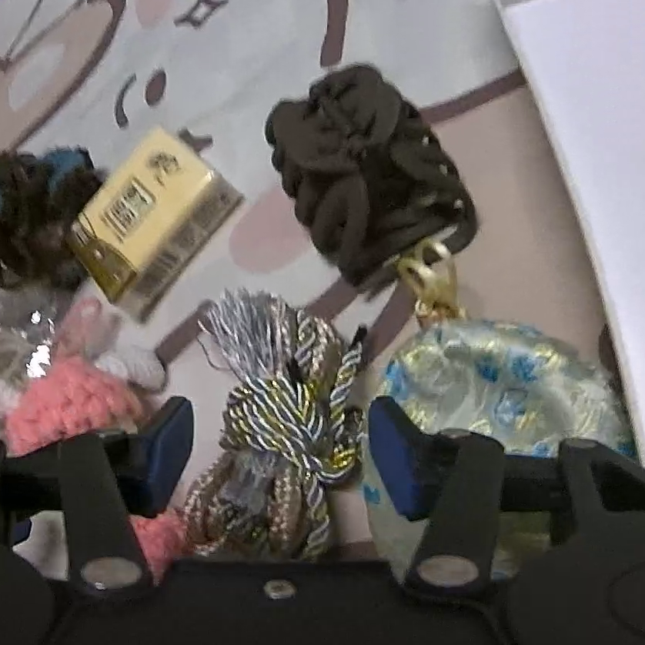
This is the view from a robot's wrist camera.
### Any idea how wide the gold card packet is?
About 7.2 cm.

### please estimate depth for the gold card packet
About 24.4 cm.

